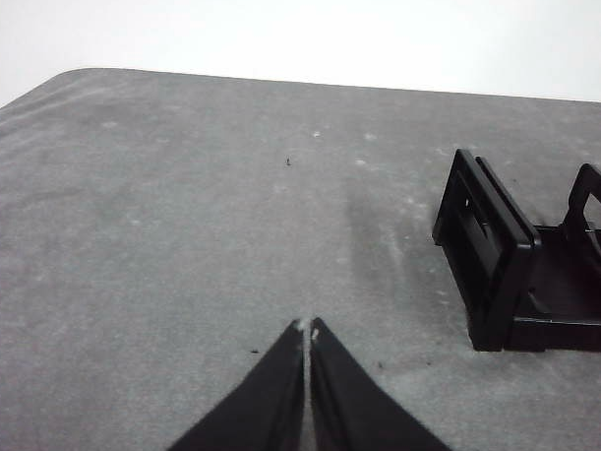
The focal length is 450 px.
1. Find the depth of the point at (124, 419). (Unit: cm)
Approx. 22.4 cm.
2. Depth to the point at (90, 261), please. (Unit: cm)
Approx. 32.3 cm.
3. From where this photo was taken, how far away is the point at (319, 134)? (Unit: cm)
Approx. 53.6 cm.
